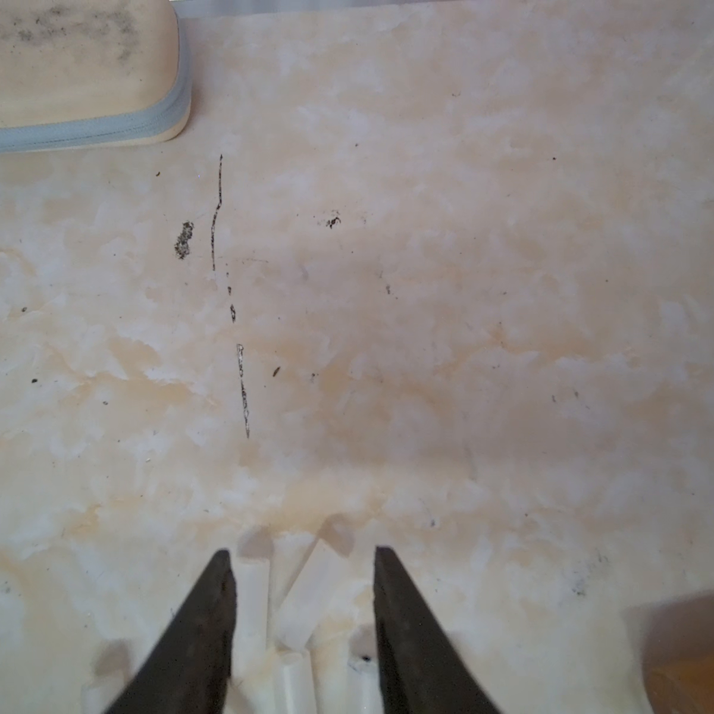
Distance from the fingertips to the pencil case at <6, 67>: twenty-five centimetres.
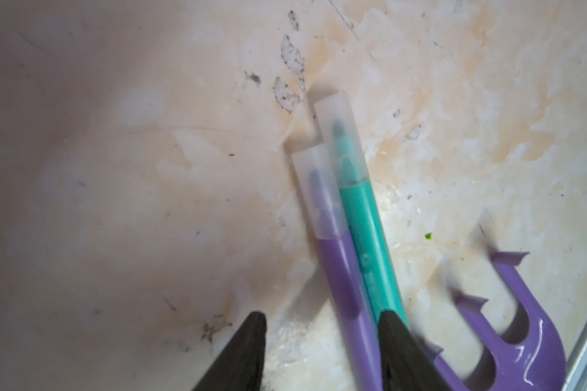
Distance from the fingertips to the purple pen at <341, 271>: two centimetres.
